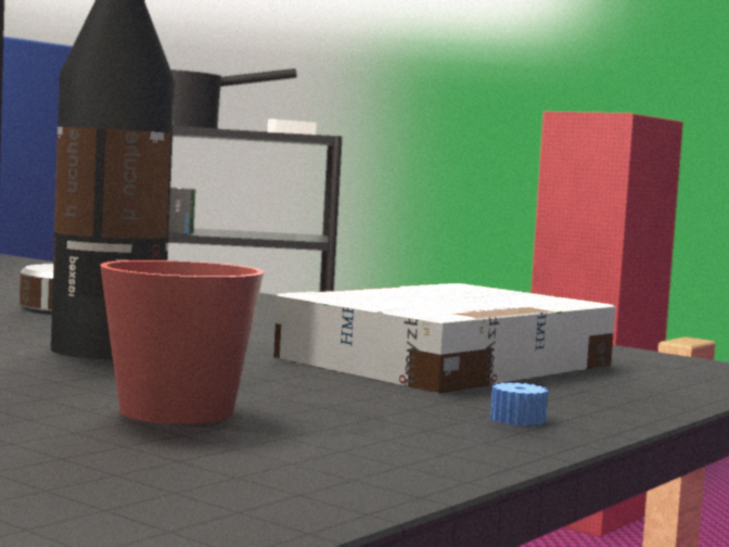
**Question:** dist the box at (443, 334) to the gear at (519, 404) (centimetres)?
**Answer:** The segment joining the box at (443, 334) and the gear at (519, 404) has a length of 9 cm.

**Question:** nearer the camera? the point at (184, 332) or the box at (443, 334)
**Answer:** Measured from the camera, the closer of the point at (184, 332) and the box at (443, 334) is the point at (184, 332).

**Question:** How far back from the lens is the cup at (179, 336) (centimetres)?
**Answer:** The cup at (179, 336) appears at a camera distance of 60 cm.

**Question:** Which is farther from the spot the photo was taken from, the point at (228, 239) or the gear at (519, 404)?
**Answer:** When the point at (228, 239) and the gear at (519, 404) are compared by camera distance, the farther is the point at (228, 239).

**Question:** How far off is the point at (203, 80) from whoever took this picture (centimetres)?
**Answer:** In this image, the depth of the point at (203, 80) is roughly 248 cm.

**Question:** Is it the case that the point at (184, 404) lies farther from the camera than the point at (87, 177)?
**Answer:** no

